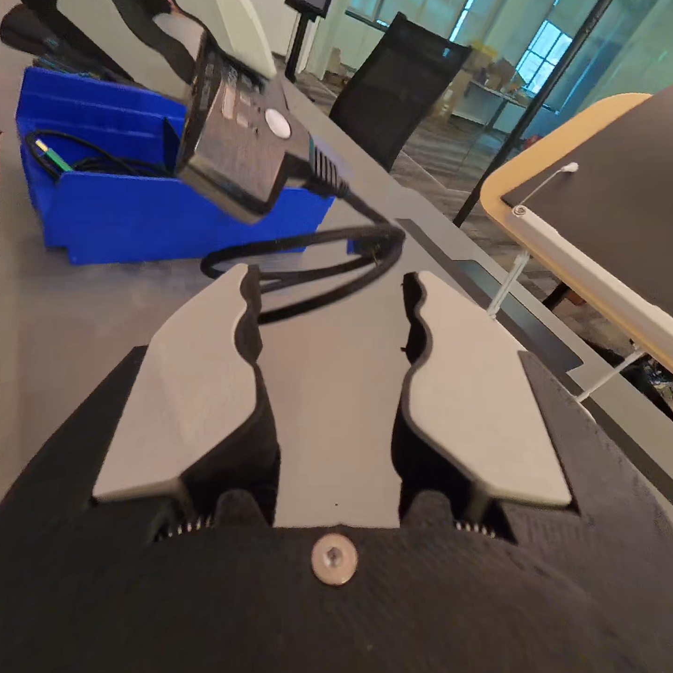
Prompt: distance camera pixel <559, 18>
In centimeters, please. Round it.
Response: I'd estimate 435cm.

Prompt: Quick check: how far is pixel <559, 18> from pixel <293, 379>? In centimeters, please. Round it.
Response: About 635cm.

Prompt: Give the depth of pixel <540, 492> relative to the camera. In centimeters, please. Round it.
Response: About 6cm from the camera.

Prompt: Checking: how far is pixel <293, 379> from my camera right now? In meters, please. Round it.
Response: 0.35m or so.

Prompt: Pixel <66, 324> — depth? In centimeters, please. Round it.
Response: Approximately 30cm.

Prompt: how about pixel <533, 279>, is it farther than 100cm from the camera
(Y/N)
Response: Y

